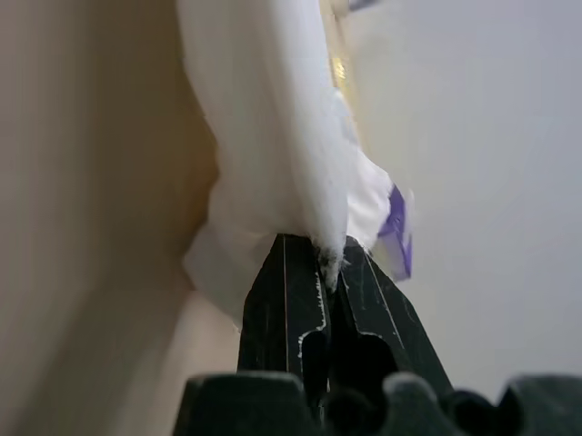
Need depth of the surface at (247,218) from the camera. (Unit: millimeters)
The depth is 91 millimeters.
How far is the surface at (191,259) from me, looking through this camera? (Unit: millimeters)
The surface at (191,259) sits about 117 millimeters away.
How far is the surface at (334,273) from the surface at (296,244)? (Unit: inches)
Around 0.4 inches, point to point.
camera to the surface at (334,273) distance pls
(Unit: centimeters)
Maybe 6.8 centimeters.
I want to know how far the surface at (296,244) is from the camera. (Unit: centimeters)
Roughly 7.0 centimeters.
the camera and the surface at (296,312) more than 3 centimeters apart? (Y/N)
Y
